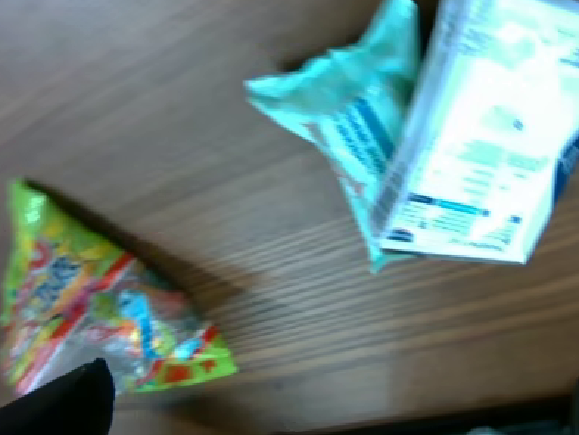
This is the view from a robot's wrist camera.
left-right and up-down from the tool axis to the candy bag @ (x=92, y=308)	Left: 157 mm and down: 107 mm
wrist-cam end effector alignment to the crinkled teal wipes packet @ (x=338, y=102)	Left: 2 mm and up: 30 mm
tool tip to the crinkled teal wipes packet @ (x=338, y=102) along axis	130 mm
